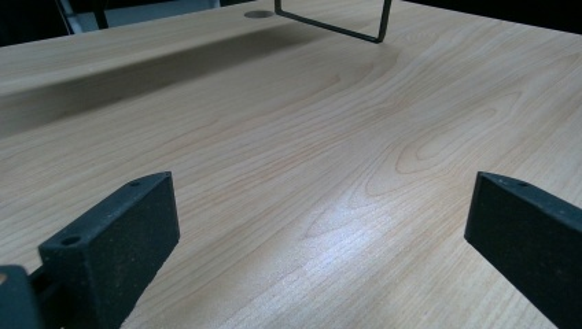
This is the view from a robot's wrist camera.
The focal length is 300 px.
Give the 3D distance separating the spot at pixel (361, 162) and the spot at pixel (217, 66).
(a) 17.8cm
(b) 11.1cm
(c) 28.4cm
a
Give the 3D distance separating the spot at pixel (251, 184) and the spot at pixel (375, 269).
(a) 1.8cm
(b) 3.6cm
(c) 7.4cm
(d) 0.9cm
c
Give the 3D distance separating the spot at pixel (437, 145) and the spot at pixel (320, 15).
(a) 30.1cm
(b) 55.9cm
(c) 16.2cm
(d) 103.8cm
a
